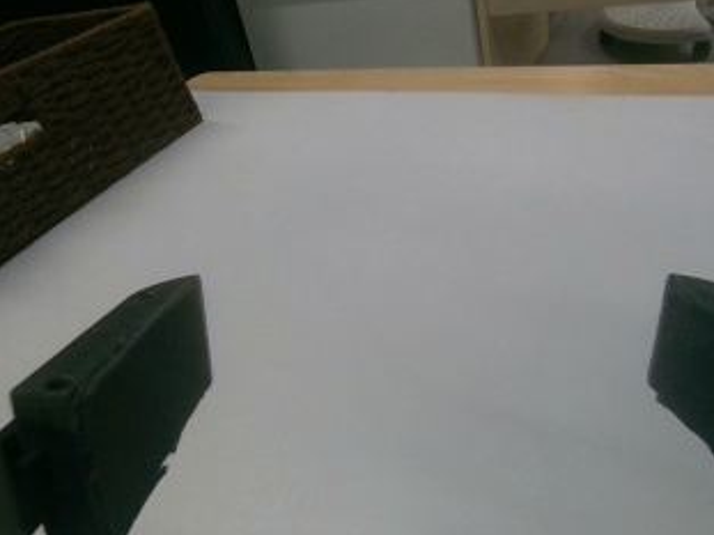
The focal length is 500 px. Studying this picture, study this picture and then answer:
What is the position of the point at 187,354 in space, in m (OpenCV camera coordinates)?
(-0.029, 0.015, 0.085)

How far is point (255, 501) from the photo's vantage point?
0.20m

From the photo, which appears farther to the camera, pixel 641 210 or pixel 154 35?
pixel 154 35

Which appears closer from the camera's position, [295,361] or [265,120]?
[295,361]

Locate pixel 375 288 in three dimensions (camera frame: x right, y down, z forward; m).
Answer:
(0.011, 0.012, 0.278)

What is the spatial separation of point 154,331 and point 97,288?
1.036 feet

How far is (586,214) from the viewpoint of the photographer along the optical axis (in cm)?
27.6

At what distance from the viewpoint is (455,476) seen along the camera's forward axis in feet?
0.62

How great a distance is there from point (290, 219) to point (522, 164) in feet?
0.53

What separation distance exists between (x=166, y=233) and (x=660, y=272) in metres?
0.33

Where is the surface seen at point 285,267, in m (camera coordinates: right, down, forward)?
(-0.044, 0.000, 0.312)

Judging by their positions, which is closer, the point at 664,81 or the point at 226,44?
the point at 664,81

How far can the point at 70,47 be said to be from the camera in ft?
1.37

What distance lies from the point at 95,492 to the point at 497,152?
0.33 m

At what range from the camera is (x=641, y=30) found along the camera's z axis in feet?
5.21

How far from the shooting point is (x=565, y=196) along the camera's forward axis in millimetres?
291

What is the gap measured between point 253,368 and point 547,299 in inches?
5.96

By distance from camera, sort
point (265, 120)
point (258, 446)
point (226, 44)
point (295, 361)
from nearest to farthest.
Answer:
1. point (258, 446)
2. point (295, 361)
3. point (265, 120)
4. point (226, 44)

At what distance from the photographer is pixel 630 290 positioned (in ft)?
0.75

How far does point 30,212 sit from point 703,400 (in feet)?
1.57

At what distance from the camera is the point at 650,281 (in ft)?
0.76

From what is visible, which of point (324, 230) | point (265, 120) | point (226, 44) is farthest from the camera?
point (226, 44)

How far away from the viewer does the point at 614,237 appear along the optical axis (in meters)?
0.26
